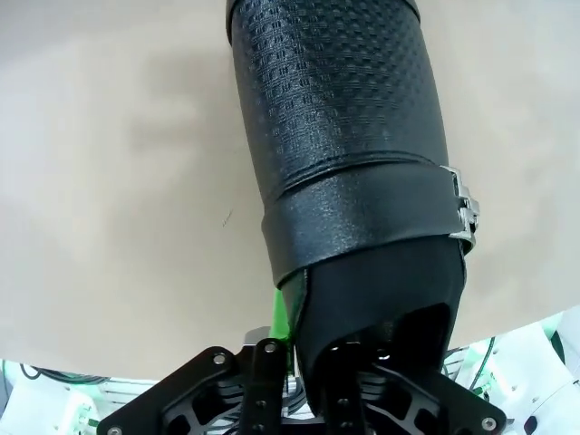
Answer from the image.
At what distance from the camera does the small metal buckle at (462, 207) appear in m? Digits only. 0.095
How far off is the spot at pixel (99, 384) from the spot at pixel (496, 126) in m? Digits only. 0.585
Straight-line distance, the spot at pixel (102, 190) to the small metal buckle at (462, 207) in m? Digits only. 0.170
